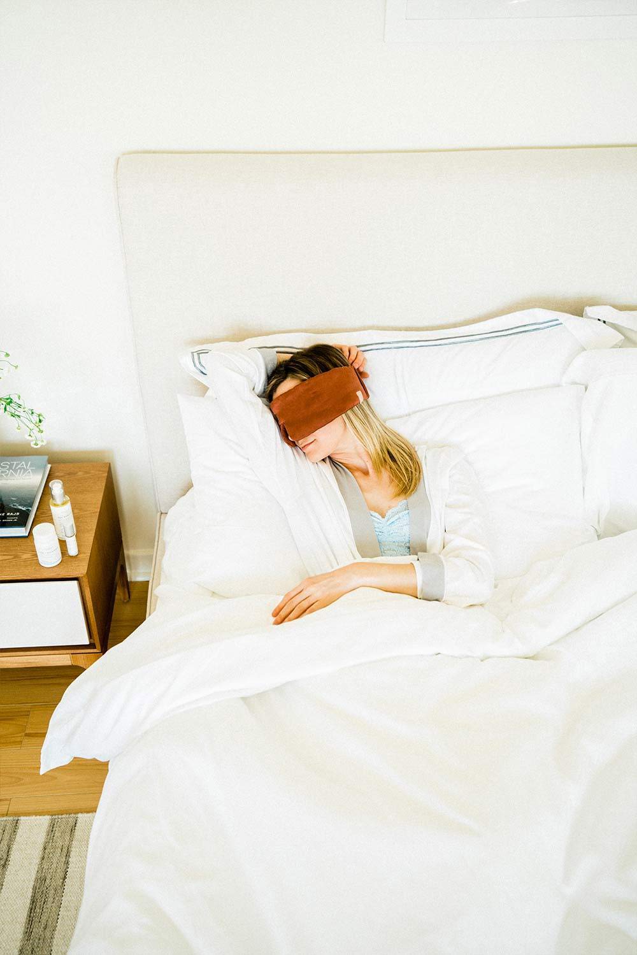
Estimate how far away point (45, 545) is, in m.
1.438
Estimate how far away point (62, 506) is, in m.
1.458
